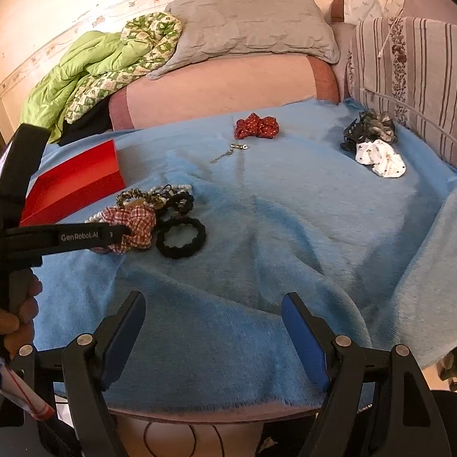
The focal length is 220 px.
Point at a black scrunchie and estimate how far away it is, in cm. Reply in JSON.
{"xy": [173, 252], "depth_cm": 21.8}
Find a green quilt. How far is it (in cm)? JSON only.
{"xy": [100, 63], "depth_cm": 54.9}
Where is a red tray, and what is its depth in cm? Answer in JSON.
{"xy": [88, 177], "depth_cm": 42.8}
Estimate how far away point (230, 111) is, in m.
0.629
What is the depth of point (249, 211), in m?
0.248
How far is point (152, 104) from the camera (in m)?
0.622
